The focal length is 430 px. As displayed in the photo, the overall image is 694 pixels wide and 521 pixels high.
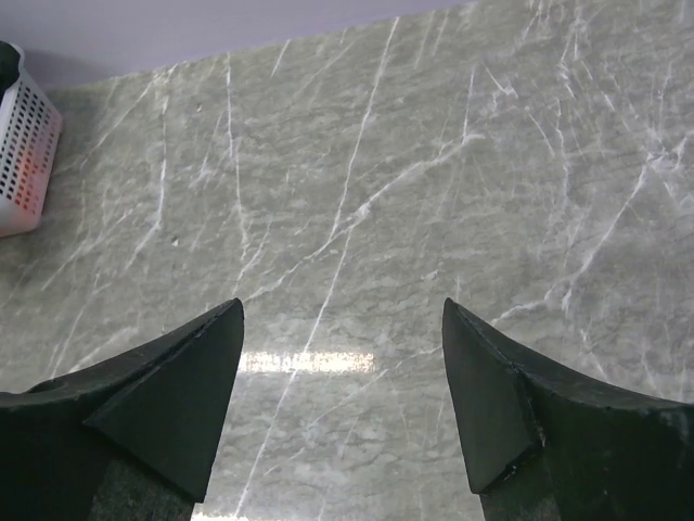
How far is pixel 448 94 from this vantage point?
483 millimetres

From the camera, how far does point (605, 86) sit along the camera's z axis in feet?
1.438

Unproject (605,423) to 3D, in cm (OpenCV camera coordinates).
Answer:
(3.0, 2.0, 5.1)

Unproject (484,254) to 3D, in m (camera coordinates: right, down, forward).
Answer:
(0.124, -0.004, 0.411)

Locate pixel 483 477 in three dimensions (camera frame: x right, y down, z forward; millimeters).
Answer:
(30, 52, 100)

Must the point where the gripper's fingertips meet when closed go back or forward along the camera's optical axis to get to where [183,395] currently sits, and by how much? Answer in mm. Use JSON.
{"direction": "back", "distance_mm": 50}

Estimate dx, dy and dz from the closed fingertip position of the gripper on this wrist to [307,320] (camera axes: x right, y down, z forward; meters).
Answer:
(-0.044, 0.045, 0.285)

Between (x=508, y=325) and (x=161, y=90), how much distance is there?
56.2 cm

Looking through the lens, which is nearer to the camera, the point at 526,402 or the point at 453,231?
the point at 526,402

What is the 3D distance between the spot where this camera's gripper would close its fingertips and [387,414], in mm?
268

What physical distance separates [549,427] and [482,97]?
1.531ft

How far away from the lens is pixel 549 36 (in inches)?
18.72

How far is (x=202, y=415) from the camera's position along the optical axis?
111 millimetres

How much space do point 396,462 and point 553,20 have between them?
1.645ft

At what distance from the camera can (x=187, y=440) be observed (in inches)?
3.99

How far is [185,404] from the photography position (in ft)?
0.330

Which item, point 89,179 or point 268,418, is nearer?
point 268,418

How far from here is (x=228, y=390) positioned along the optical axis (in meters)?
0.134

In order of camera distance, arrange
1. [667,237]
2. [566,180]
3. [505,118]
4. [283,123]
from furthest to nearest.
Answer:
[283,123], [505,118], [566,180], [667,237]

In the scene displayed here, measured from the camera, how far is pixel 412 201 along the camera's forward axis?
0.450m

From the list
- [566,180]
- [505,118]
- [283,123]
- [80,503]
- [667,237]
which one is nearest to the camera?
[80,503]

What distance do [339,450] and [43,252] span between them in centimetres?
47.5

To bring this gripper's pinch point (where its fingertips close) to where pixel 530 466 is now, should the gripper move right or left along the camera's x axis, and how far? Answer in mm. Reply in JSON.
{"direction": "right", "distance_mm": 37}

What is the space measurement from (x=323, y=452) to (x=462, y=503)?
12.6 cm

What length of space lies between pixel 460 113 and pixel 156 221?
15.21 inches

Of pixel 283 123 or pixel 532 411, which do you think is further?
pixel 283 123

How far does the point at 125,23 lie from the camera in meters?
0.563
